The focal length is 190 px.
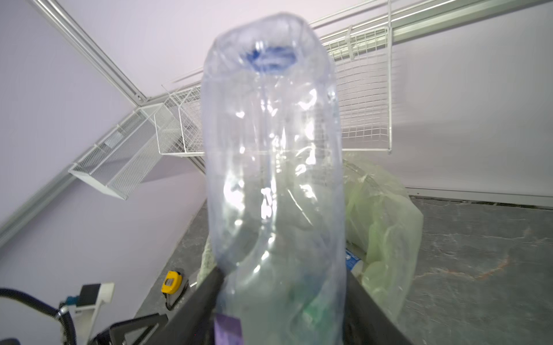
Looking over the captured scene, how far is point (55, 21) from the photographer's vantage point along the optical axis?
50.7cm

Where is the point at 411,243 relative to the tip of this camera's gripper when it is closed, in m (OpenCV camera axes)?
(0.131, 0.021, 0.103)

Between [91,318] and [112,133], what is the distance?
0.480 meters

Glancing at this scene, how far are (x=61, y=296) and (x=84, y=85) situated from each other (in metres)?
0.546

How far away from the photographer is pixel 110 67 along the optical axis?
0.592m

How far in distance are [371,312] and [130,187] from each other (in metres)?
0.623

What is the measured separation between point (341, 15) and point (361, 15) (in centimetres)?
2.8

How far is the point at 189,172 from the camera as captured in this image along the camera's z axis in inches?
32.58

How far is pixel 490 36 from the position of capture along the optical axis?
26.4 centimetres

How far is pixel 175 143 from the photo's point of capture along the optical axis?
0.604 m

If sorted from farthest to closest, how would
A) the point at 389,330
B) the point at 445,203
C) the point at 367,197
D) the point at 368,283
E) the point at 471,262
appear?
the point at 445,203, the point at 471,262, the point at 367,197, the point at 368,283, the point at 389,330

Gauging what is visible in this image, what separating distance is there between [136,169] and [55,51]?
361mm

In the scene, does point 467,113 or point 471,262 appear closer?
point 467,113

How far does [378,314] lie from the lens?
0.222 feet

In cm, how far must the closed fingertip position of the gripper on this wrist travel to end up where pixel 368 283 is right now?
15.0

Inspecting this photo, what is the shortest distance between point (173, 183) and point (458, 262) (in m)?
0.875

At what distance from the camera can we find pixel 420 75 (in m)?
0.331

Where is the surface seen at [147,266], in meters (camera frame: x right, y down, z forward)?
(-0.466, 0.330, 0.690)

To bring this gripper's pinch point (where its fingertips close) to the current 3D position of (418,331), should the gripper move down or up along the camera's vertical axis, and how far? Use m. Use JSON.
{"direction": "down", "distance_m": 0.225}

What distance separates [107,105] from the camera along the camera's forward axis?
0.602 meters

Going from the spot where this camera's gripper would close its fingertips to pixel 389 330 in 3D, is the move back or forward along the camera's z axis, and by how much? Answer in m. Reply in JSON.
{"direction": "back", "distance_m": 0.033}

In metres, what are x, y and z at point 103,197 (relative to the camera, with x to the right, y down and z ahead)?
(-0.539, 0.085, 0.596)

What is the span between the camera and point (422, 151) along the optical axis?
1.414 ft

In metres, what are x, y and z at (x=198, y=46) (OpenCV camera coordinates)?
(-0.181, -0.256, 0.439)

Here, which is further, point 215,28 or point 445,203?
point 445,203

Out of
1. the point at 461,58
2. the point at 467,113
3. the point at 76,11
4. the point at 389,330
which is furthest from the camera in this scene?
the point at 76,11

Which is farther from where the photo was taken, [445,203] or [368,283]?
[445,203]
